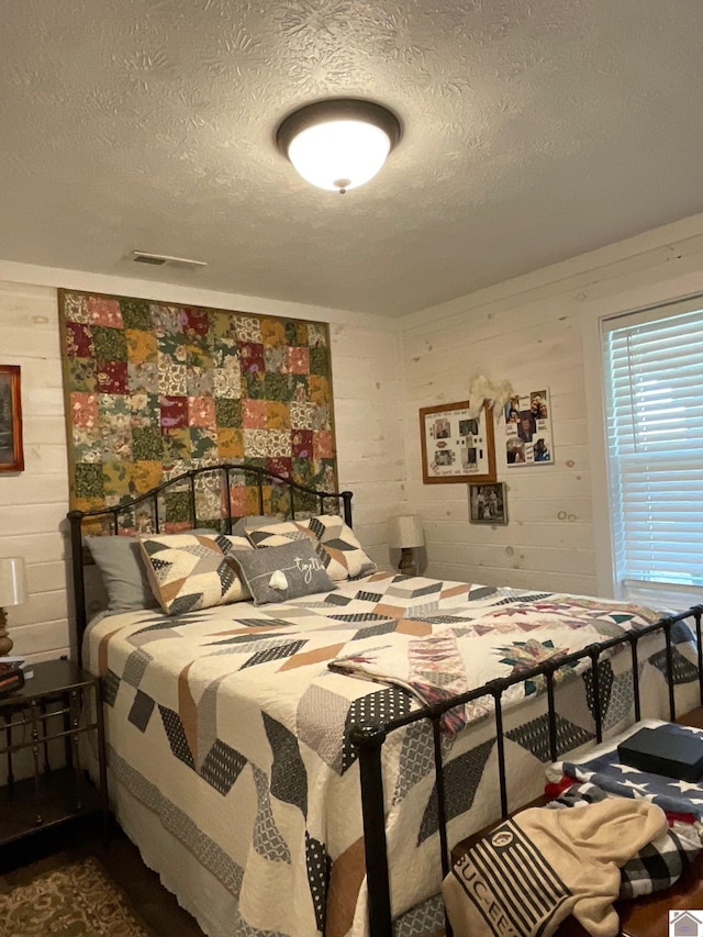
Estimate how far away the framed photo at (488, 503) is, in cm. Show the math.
Edge pixels: (488, 483), (488, 524)
Physical size ≈ 24.0 cm
Size in pixels = 524 - 483 = 41 px
Focal length ≈ 640 px
Depth = focal length · physical size / size in pixels = 640 · 24.0 / 41 = 374.6 cm
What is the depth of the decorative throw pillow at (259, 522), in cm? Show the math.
Edge pixels: (232, 535), (281, 515)
Physical size ≈ 27.7 cm
Size in pixels = √((281 - 232)² + (535 - 515)²) = 53 px
Depth = focal length · physical size / size in pixels = 640 · 27.7 / 53 = 334.5 cm
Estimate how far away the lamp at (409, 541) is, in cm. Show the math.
Edge pixels: (406, 515), (406, 575)
Physical size ≈ 36.4 cm
Size in pixels = 575 - 515 = 60 px
Depth = focal length · physical size / size in pixels = 640 · 36.4 / 60 = 388.3 cm
